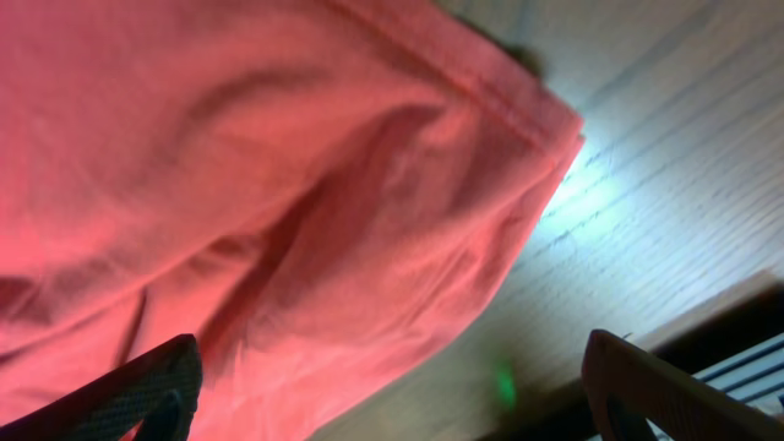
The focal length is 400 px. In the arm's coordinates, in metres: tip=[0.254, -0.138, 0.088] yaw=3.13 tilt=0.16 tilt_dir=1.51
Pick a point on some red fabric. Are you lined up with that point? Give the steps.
Red fabric: pixel (284, 161)
Where the gripper would land: (390, 194)
Error right in the image ≈ -0.047 m
Error up in the image ≈ 0.005 m
Image right, in the arm's axes = (cos(yaw), sin(yaw)) = (cos(3.13), sin(3.13)) = (-1.000, 0.012)
Image up, in the arm's axes = (-sin(yaw), cos(yaw)) = (-0.012, -1.000)
Move = error right × image right + error up × image up = -0.047 × (-1.000, 0.012) + 0.005 × (-0.012, -1.000) = (0.047, -0.006) m
Goal = tip + move = (0.254, -0.138) + (0.047, -0.006) = (0.301, -0.144) m
Distance to move = √(0.047² + (-0.006)²) = 0.047 m
Lined up (within 0.02 m)? 0.047 ≥ 0.02, so no
